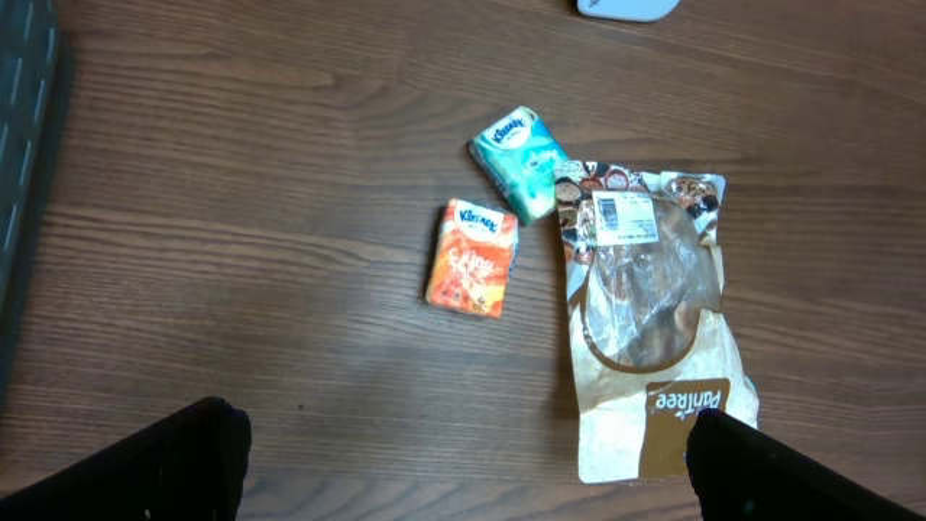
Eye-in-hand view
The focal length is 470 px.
Within 20 mm, is the end effector aimed at the orange packet at 478,243? Return JSON.
=> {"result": false}
How far forward along the approach axis does the teal packet at 515,151 sit relative to the gripper's fingertips? I need it in mm. Return JSON.
=> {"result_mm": 268}
what sideways move puts the gripper in line with the teal packet at 515,151? I need it in mm. Return JSON. Count right as positive.
=> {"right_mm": 36}
